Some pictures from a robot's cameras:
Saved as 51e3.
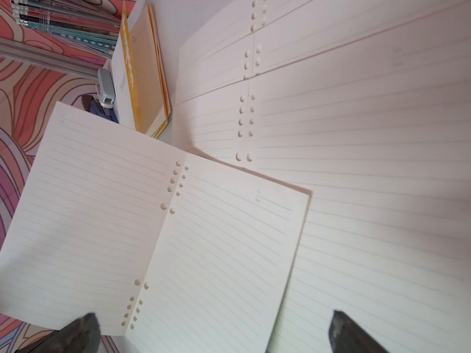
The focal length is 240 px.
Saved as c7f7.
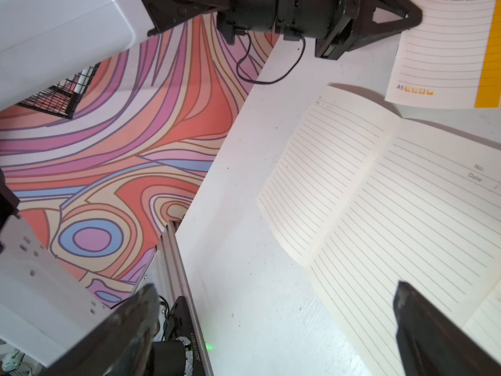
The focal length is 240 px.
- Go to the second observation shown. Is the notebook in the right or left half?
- right
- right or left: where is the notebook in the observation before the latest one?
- left
